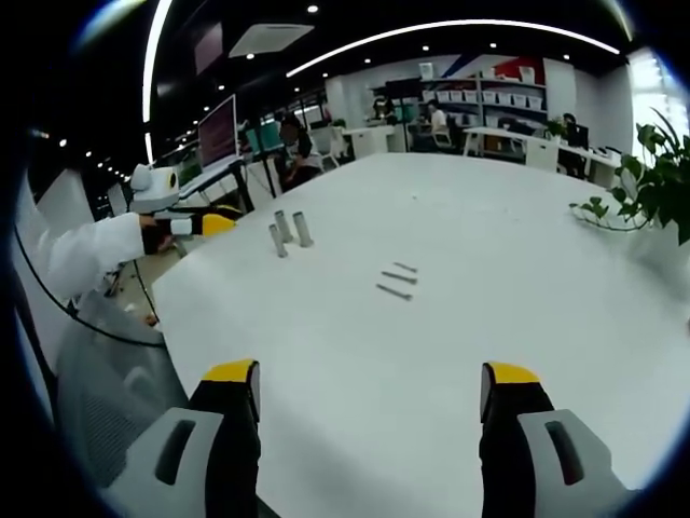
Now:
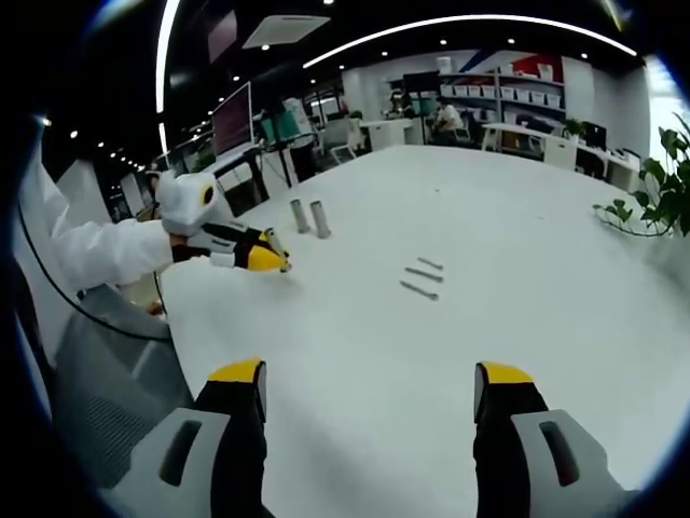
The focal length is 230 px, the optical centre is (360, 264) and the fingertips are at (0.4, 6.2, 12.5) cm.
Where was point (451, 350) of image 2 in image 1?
[426, 348]
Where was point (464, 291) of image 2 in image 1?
[438, 293]
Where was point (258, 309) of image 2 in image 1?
[245, 315]
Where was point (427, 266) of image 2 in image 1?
[401, 270]
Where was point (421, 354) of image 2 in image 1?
[397, 352]
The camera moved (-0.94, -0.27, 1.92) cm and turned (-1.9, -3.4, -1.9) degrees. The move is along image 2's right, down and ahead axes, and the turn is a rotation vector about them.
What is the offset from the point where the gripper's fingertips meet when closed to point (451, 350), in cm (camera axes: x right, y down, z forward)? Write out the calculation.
In image 1: (426, 348)
Lens distortion: too large to triangulate
Estimated depth ≈ 19.3 cm
Right of the camera ≈ 8.5 cm
Down from the camera ≈ 8.0 cm
Offset = (right, down, depth) - fingertips = (8.5, 8.0, 19.3) - (0.4, 6.2, 12.5) = (8.1, 1.8, 6.8) cm
Would closing now pinch that exact spot? no
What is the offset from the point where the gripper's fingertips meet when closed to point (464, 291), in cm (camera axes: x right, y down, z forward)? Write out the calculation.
In image 1: (438, 293)
Lens distortion: too large to triangulate
Estimated depth ≈ 24.7 cm
Right of the camera ≈ 12.1 cm
Down from the camera ≈ 3.2 cm
Offset = (right, down, depth) - fingertips = (12.1, 3.2, 24.7) - (0.4, 6.2, 12.5) = (11.7, -3.0, 12.2) cm
Would closing now pinch that exact spot? no
